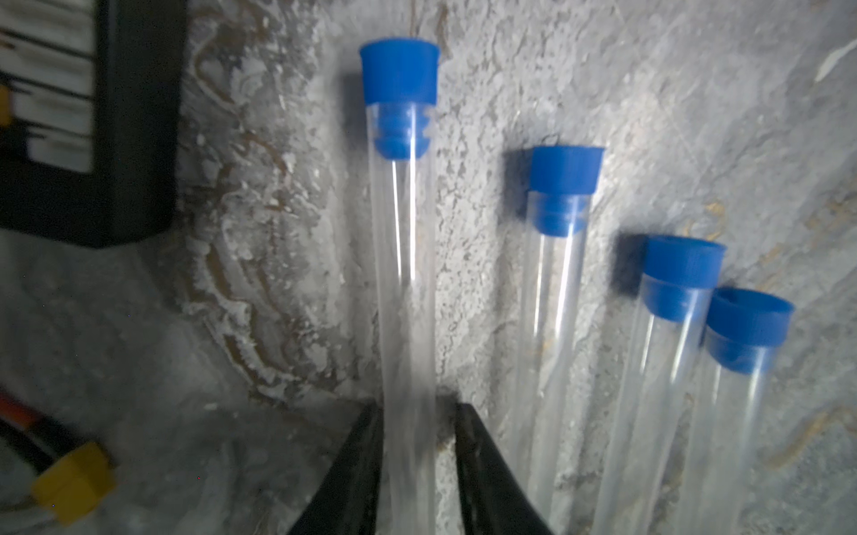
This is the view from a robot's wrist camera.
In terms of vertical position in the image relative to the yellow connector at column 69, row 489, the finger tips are further up.
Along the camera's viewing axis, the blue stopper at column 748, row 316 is 83 mm out.
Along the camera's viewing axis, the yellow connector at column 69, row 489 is 85 mm out.
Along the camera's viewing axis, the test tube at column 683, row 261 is 77 mm out.
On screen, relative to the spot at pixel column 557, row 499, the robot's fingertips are higher.
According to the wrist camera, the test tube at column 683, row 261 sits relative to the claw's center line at 51 mm up.
